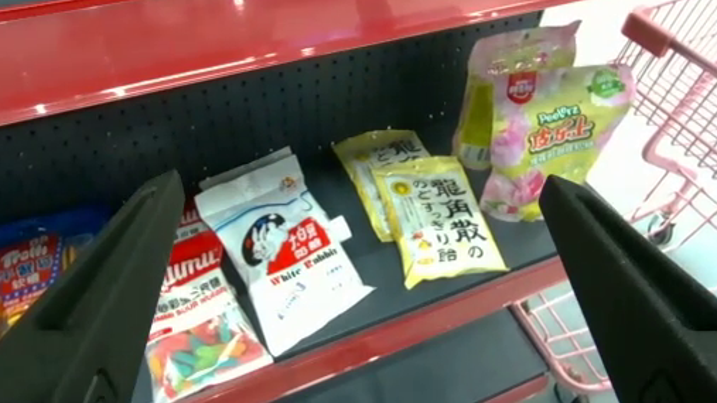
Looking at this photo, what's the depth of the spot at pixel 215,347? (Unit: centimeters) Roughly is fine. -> 48 centimeters from the camera.
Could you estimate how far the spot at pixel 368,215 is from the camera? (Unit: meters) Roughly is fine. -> About 0.62 meters from the camera.
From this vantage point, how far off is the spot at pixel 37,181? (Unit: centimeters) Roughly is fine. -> It's roughly 54 centimeters from the lens.
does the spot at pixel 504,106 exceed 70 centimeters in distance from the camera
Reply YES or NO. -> NO.
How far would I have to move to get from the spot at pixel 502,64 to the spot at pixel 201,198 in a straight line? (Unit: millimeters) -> About 401 millimeters, straight-line.
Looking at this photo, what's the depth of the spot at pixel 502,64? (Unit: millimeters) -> Depth: 574 millimeters.
